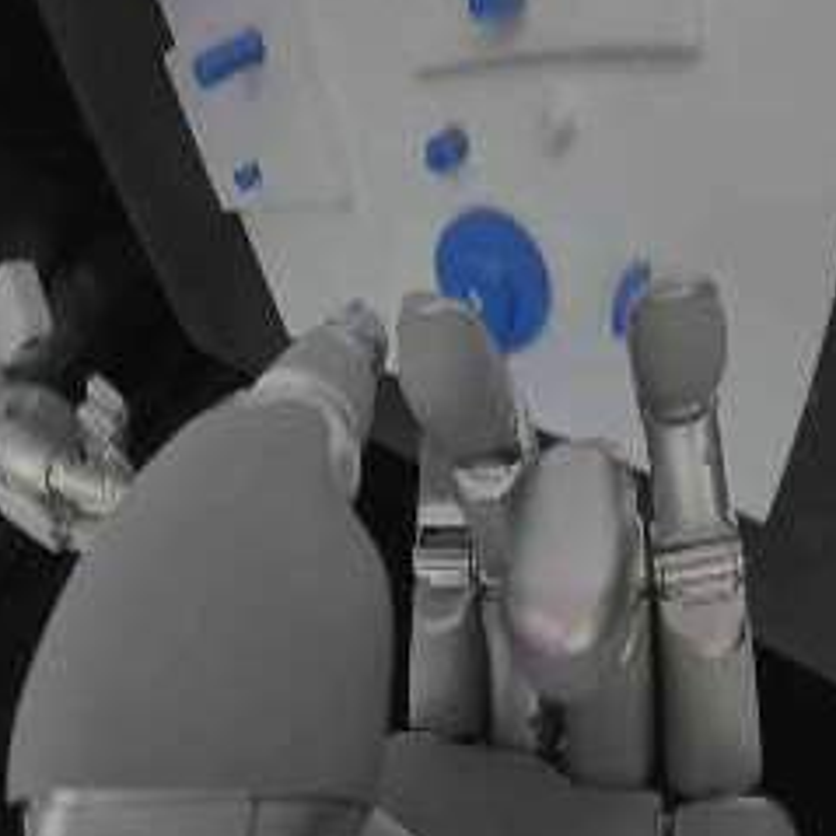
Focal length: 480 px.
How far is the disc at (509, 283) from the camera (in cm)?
20.2
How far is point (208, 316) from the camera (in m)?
0.543
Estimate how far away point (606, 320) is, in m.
0.197
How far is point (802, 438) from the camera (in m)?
0.165
